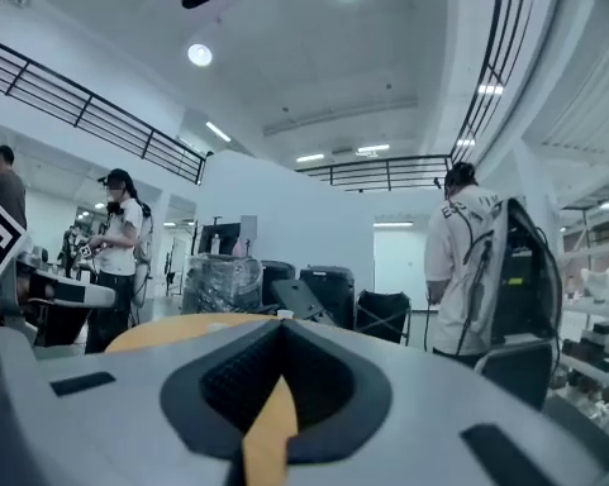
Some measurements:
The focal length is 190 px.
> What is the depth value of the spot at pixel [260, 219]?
About 323.4 cm from the camera.
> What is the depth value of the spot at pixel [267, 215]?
About 320.3 cm from the camera.
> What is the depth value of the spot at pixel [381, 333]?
About 167.9 cm from the camera.
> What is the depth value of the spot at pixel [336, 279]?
About 189.2 cm from the camera.
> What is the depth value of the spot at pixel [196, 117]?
About 447.8 cm from the camera.
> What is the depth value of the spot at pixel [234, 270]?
About 153.4 cm from the camera.
